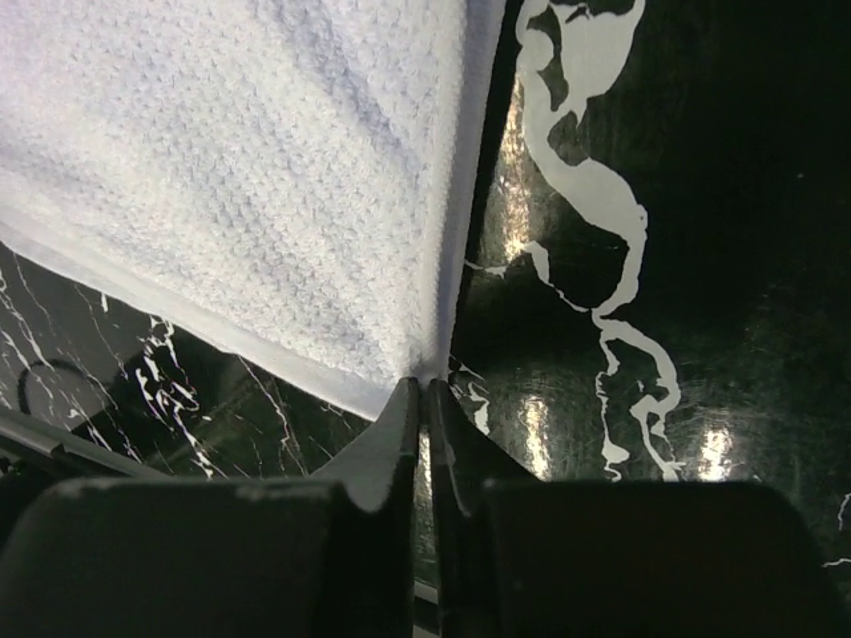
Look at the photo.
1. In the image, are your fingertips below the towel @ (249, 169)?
Yes.
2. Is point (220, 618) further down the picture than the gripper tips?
Yes.
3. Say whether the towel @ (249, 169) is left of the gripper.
yes
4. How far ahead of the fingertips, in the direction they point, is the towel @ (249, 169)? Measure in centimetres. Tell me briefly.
About 4.2 cm along the axis.
